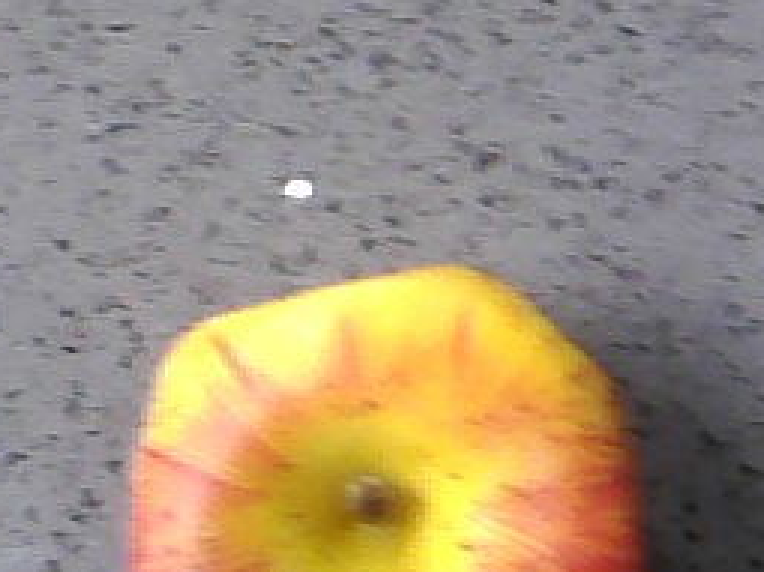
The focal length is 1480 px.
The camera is 0.236 metres above the counter.
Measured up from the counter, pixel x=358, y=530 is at 0.062 metres.
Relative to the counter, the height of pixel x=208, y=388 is 0.063 metres.
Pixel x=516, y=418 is 0.065 metres above the counter.
